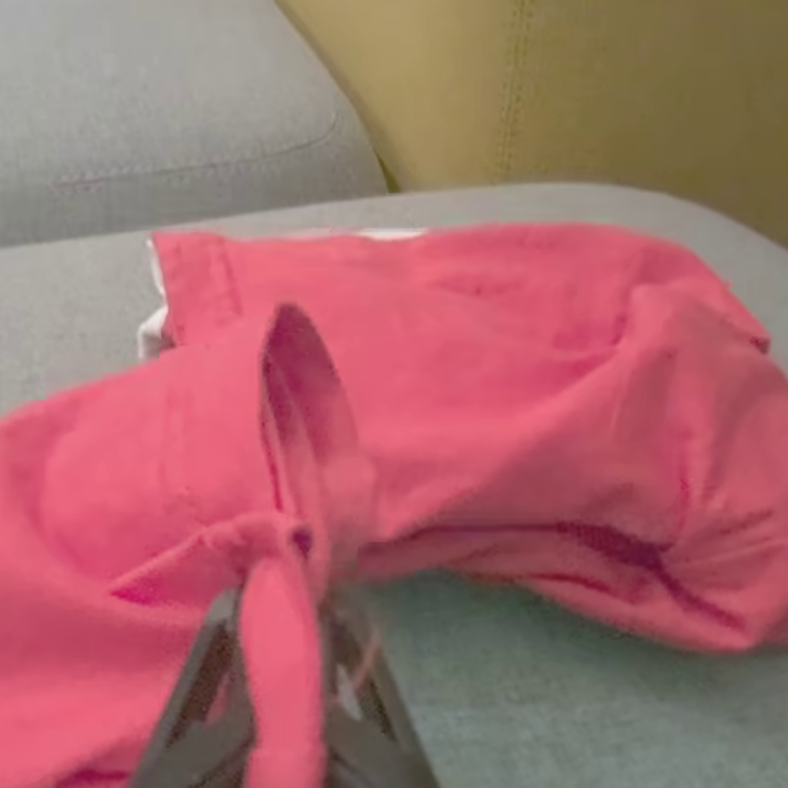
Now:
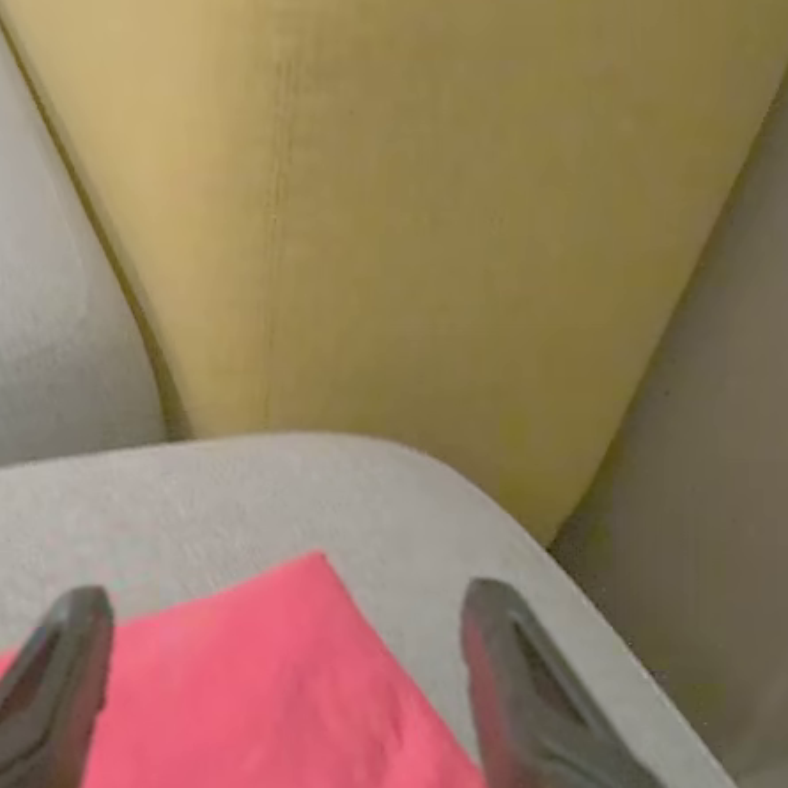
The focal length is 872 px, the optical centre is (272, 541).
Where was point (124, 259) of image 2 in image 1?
[361, 92]
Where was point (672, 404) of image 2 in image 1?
out of view
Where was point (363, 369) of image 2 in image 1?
[605, 145]
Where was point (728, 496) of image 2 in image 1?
out of view
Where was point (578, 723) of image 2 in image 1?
on the gripper
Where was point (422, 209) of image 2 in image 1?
out of view
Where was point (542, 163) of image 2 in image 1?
out of view
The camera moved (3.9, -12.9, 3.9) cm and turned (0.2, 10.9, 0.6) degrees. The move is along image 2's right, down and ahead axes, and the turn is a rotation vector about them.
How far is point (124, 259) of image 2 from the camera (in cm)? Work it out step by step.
Match in image 1: (361, 92)
Lens distortion: small
Corrected for the turn = (361, 92) rotated by (-0.2, -10.9, -0.6) degrees = (190, 96)
Disparity in y = 96 − 259 = -163 px
Pixels from centre = 96 − 541 = -445 px
Depth = (focal length × move down − pixels from centre × move ahead) ÷ disparity = (872 × (-12.9) − (-445) × 3.9) ÷ (-163) = (-11248.8 − (-1735.5)) ÷ (-163) = -9513.3 ÷ (-163) = 58.4 cm
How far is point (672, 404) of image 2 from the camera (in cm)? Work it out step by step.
Match in image 1: out of view, so can't triangulate
Depth ≈ 58.8 cm
